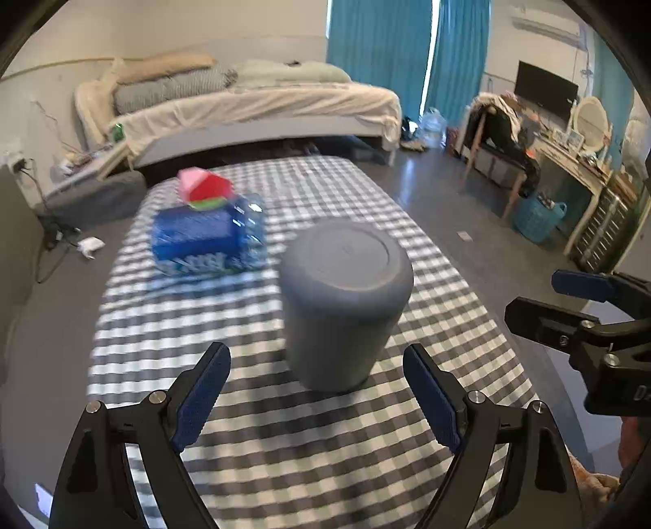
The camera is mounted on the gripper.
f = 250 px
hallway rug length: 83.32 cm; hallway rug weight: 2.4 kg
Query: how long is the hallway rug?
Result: 83.32 cm
Query: Range to the bed located at (252, 106)? Report lengths in m.
Result: approx. 1.19 metres
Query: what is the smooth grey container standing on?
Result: the checked tablecloth
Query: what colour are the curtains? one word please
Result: blue
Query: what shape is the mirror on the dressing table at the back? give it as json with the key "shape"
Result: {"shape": "oval"}
